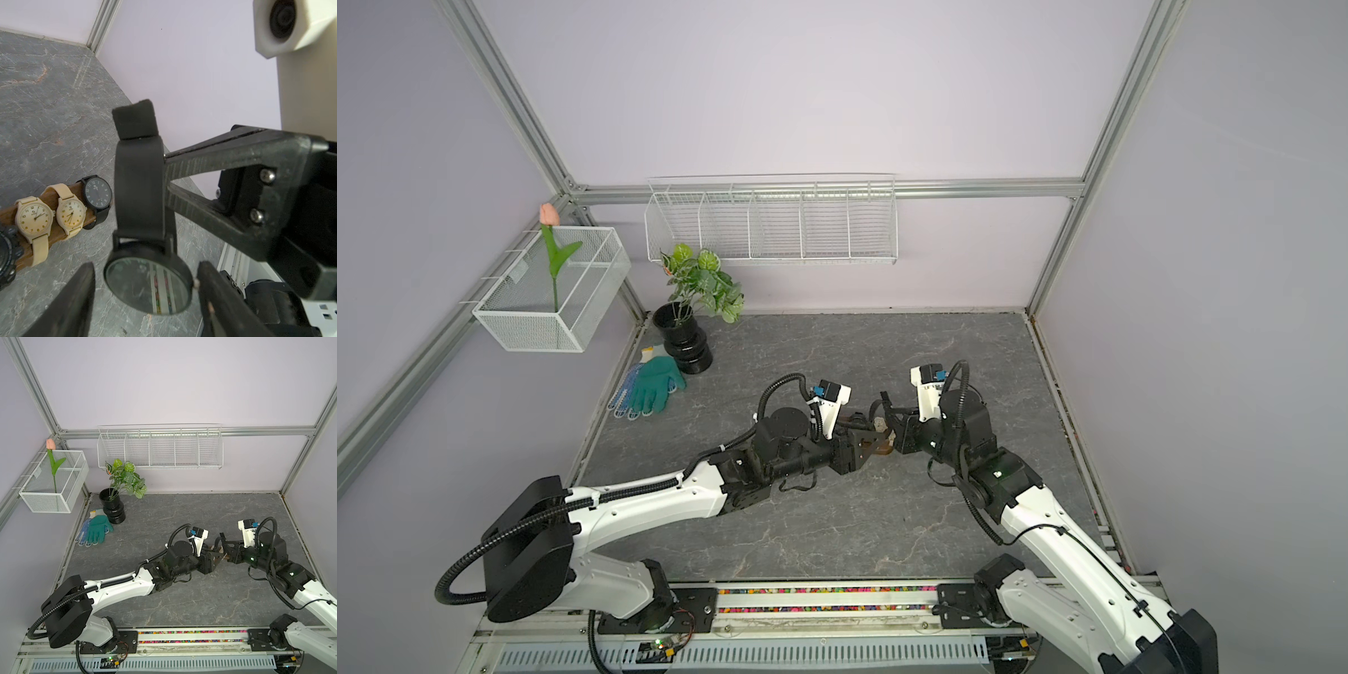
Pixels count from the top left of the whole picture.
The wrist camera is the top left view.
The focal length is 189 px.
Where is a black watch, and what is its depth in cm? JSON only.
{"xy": [146, 284], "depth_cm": 8.1}
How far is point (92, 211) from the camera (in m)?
0.23
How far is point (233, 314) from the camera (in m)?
0.06
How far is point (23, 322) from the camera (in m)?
0.20
